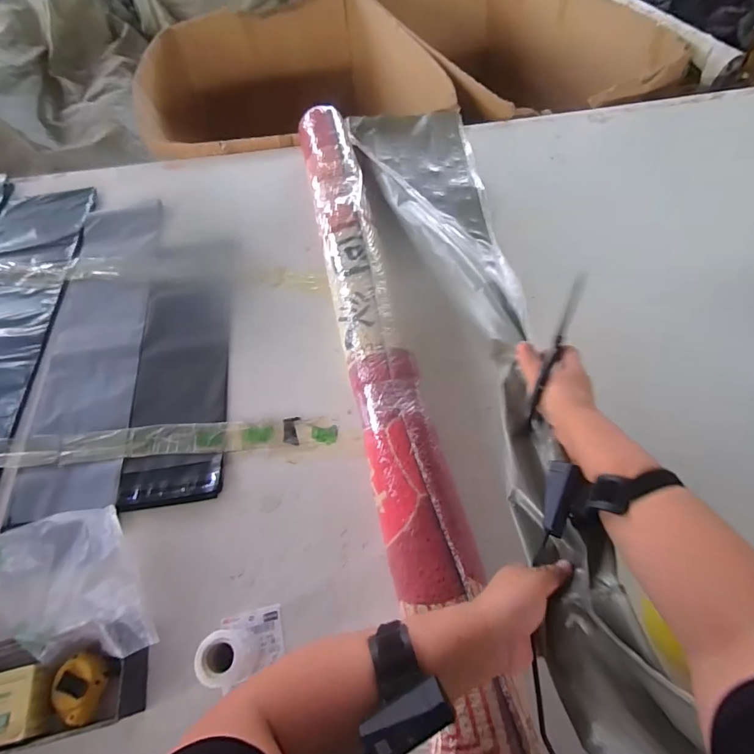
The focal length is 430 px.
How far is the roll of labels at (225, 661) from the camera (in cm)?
49.0
